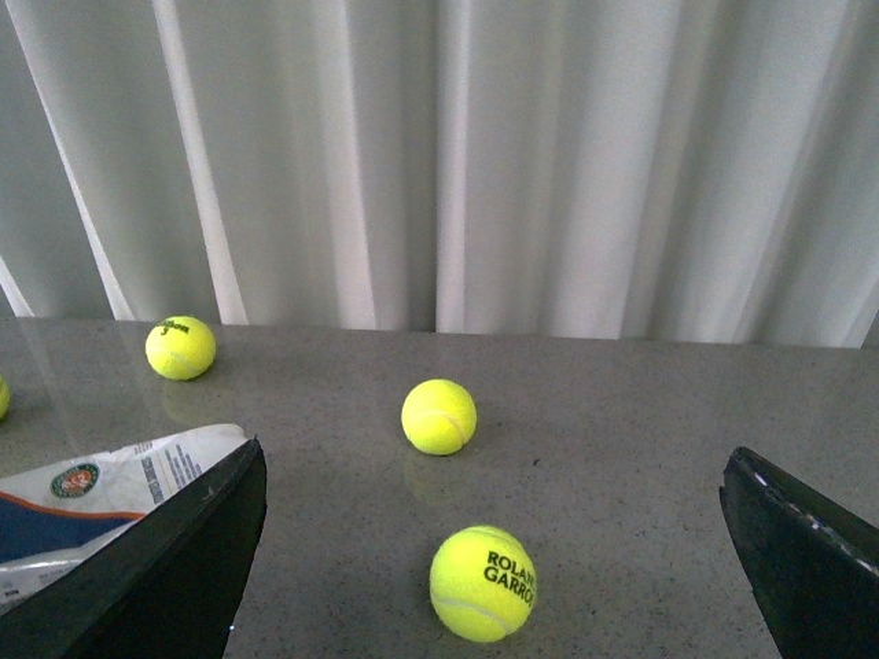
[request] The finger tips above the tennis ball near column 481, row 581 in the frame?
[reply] Yes.
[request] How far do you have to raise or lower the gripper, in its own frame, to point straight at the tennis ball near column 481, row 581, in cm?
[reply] Move 22.1cm down.
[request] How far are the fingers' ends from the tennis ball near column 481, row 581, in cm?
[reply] It measures 25.9cm.
